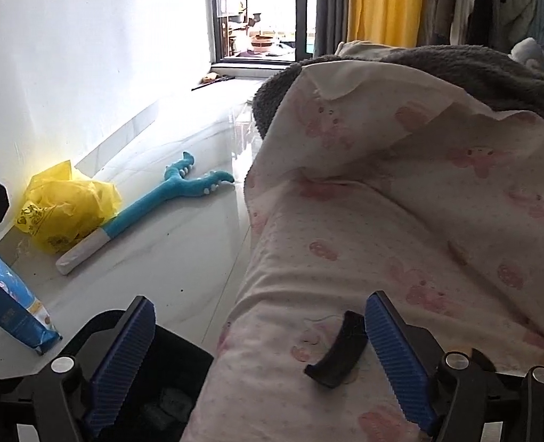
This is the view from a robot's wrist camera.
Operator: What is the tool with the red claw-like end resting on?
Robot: The claw-like end is blue rather than red, and the tool is lying on the pale floor.
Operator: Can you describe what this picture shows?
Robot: A gripper's dark fingers reach over a bed with a pale floral cover and a small black object on it, beside a glossy floor with a black container and a few other items.
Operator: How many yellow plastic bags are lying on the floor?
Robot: Just one
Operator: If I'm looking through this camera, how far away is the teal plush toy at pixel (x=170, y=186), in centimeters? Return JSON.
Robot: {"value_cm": 102.2}
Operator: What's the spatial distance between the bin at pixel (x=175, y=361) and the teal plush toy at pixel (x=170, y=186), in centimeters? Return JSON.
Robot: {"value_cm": 71.0}
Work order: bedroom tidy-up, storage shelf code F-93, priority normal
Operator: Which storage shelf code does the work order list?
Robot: The work order lists storage shelf code F-93.
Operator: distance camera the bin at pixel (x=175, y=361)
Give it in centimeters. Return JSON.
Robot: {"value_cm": 41.3}
